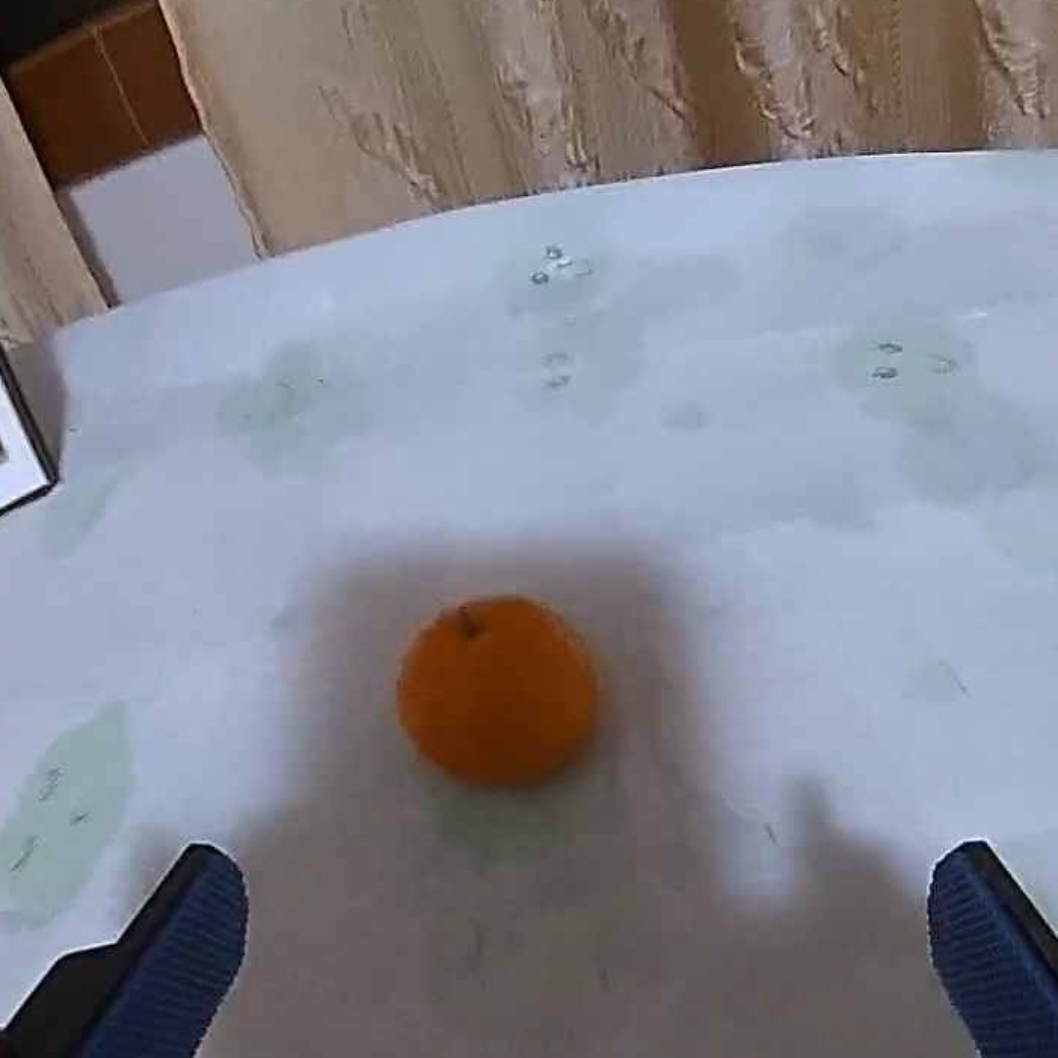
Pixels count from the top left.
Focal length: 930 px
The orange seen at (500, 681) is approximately four centimetres in width.
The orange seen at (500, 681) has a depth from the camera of seventeen centimetres.
